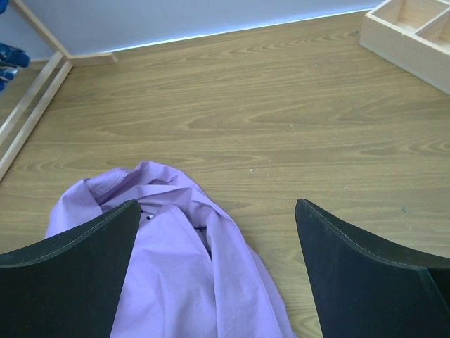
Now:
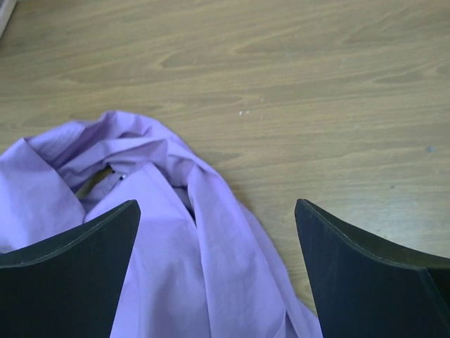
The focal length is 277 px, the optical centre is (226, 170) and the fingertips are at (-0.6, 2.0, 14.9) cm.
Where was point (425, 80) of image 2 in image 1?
[400, 154]
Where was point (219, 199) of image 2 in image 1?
[231, 240]
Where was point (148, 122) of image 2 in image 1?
[174, 172]
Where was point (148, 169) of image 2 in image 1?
[174, 211]
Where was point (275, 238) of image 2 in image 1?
[275, 277]
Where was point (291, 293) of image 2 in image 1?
[287, 326]
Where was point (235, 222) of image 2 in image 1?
[243, 260]
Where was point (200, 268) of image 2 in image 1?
[213, 295]
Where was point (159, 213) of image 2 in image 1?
[181, 248]
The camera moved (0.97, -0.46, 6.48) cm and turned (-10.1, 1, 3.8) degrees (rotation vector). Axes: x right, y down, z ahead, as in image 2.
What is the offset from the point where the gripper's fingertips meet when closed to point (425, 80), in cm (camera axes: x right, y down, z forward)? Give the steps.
Same point in image 1: (400, 154)
Lens distortion: small
With the camera's turn undone = (400, 154) rotated by (10.1, -1, -3.8) degrees = (395, 93)
Shift in x = 395 - 425 = -30 px
Pixels from centre = 395 - 226 = 169 px
Depth = (focal length · move right - pixels from centre · move ahead) / shift = (277 · 0.97 - 169 · 6.48) / (-30) = (268.69 - 1095.12) / (-30) = -826.43 / (-30) = 27.5 cm
Right of the camera ≈ 20.0 cm
Down from the camera ≈ -9.0 cm
Offset = (right, down, depth) - fingertips = (20.0, -9.0, 27.5) - (-0.6, 2.0, 14.9) = (20.6, -11.0, 12.6) cm
If I closed now, would that point be between the fingertips? no
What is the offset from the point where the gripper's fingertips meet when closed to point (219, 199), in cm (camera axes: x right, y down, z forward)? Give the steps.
Same point in image 1: (231, 240)
Lens distortion: small
With the camera's turn undone = (231, 240) rotated by (10.1, -1, -3.8) degrees = (229, 189)
Shift in x = 229 - 219 = 10 px
Pixels from centre = 229 - 226 = 3 px
Depth = (focal length · move right - pixels from centre · move ahead) / shift = (277 · 0.97 - 3 · 6.48) / 10 = (268.69 - 19.44) / 10 = 249.25 / 10 = 24.9 cm
Right of the camera = (x - centre x) · depth / focal length = (219 - 226) · 24.9 / 277 = -0.6 cm
Down from the camera = (y - centre y) · depth / focal length = (199 - 170) · 24.9 / 277 = 2.6 cm
Offset = (right, down, depth) - fingertips = (-0.6, 2.6, 24.9) - (-0.6, 2.0, 14.9) = (0.0, 0.6, 10.0) cm
If I closed now, would that point be between the fingertips? no
